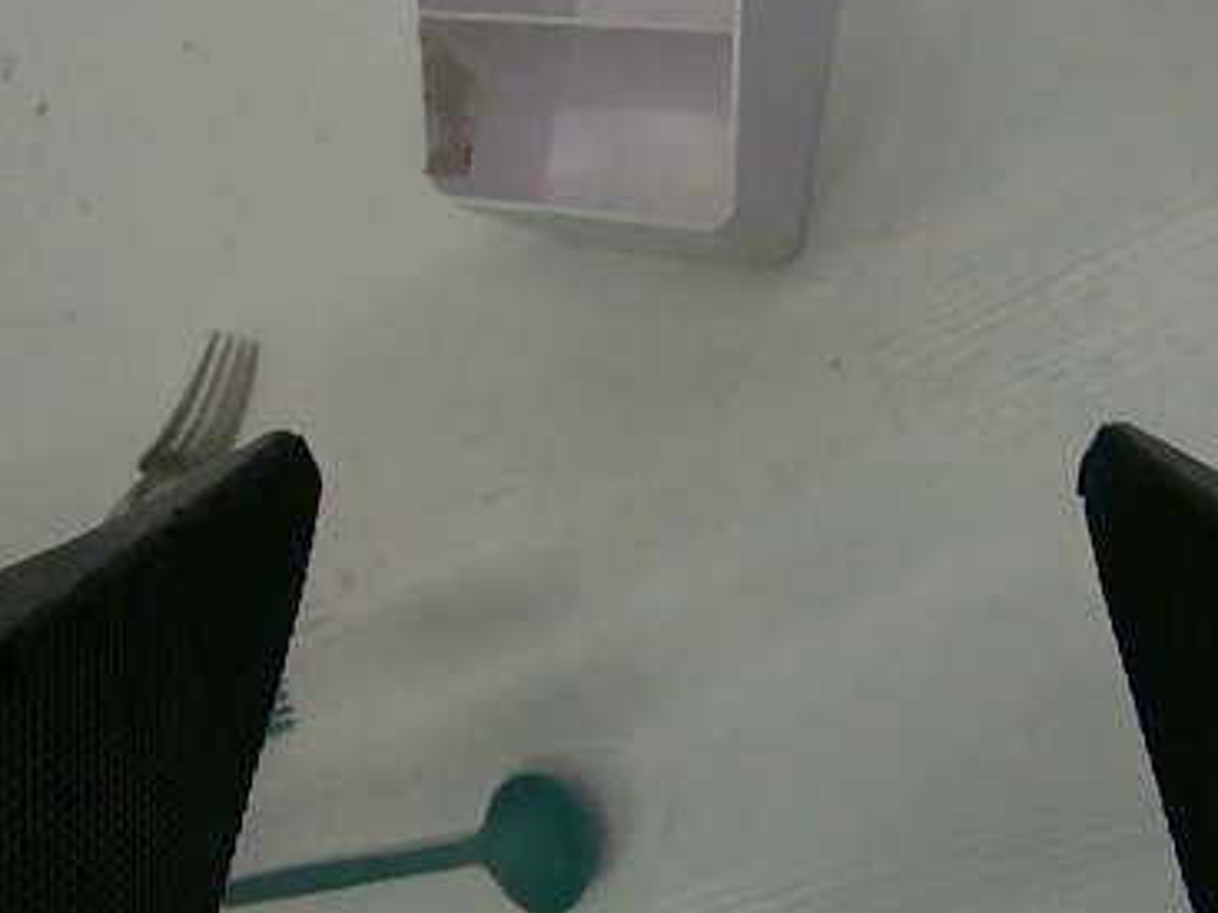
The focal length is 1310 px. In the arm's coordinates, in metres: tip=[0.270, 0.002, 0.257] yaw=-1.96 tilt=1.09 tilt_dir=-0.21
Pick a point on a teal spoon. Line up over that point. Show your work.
Teal spoon: at (542, 844)
Where the gripper would land: (996, 476)
Error right in the image ≈ -0.136 m
Error up in the image ≈ -0.109 m
Image right, in the arm's axes = (cos(yaw), sin(yaw)) = (cos(-1.96), sin(-1.96)) = (-0.379, -0.925)
Image up, in the arm's axes = (-sin(yaw), cos(yaw)) = (0.925, -0.379)
Move = error right * image right + error up * image up = -0.136 * (-0.379, -0.925) + (-0.109) * (0.925, -0.379) = (-0.049, 0.167) m
Goal = tip + move = (0.270, 0.002) + (-0.049, 0.167) = (0.221, 0.169) m
Distance to move = sqrt((-0.049)^2 + 0.167^2) = 0.174 m
Lined up before the move (within 0.02 m)? 0.174 >= 0.02, so no
